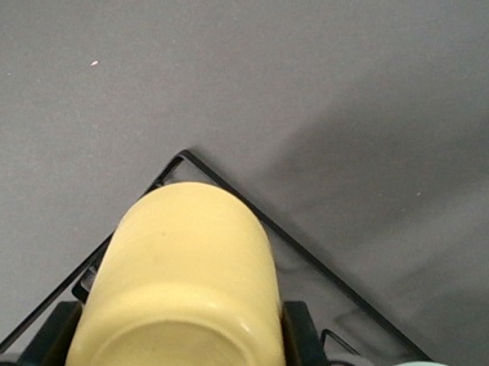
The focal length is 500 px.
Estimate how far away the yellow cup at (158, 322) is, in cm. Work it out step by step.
True size ≈ 5.6 cm
Edges: (80, 322), (279, 322)
Apparent size = 279 - 80 = 199 px
Distance = focal length × true size / apparent size = 500 × 5.6 / 199 = 14.1 cm
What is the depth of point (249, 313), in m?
0.132
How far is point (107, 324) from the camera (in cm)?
13.1
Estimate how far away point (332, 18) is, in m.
0.280
